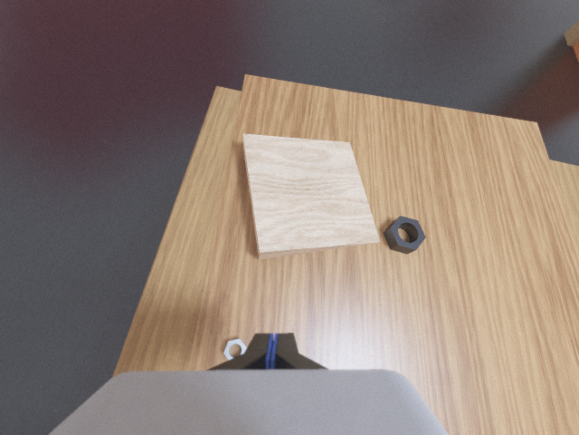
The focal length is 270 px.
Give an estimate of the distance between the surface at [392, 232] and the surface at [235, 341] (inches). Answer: 6.9 inches
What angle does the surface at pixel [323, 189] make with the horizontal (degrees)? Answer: 13 degrees
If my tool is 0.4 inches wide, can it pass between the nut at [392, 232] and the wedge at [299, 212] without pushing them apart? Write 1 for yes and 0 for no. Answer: 0
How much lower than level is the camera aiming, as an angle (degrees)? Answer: 67 degrees
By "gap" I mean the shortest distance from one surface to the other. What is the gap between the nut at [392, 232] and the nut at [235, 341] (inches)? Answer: 6.5 inches
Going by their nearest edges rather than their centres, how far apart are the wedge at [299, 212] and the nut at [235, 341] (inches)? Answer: 2.7 inches
